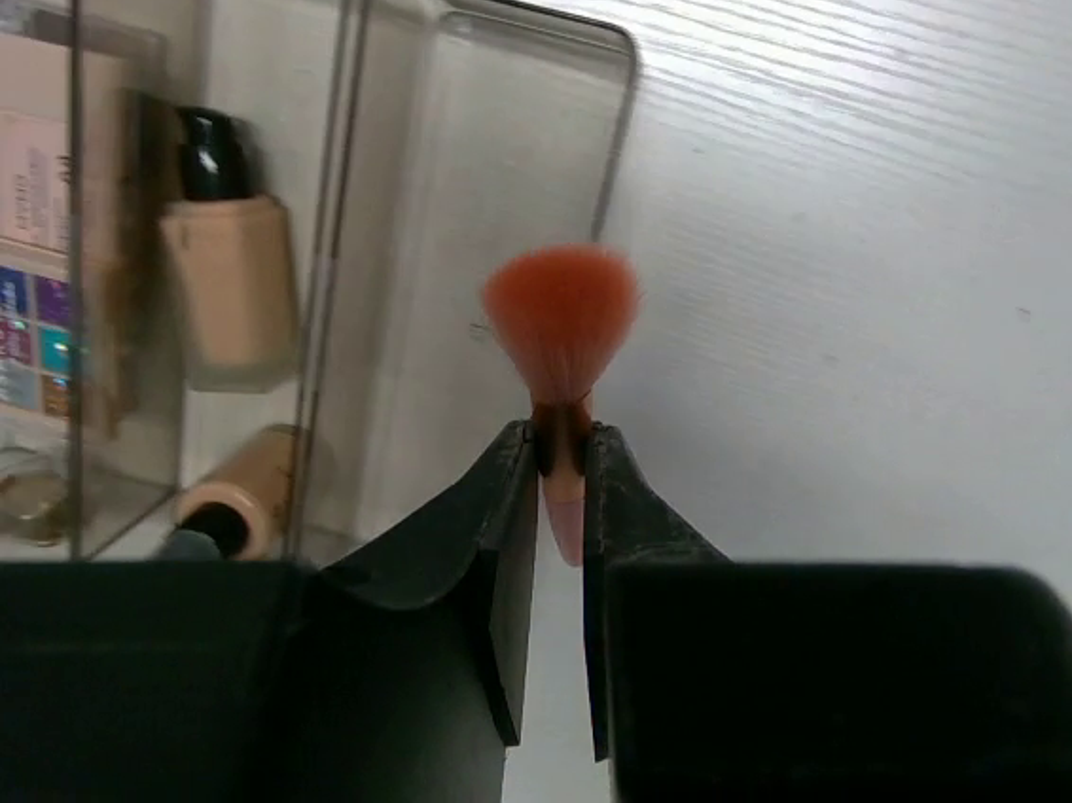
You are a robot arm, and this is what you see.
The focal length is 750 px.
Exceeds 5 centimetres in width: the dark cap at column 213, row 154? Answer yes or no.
No.
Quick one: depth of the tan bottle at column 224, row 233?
25.5 centimetres.
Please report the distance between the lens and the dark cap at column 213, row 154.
25.4 centimetres.
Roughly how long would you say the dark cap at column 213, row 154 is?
3.0 centimetres.
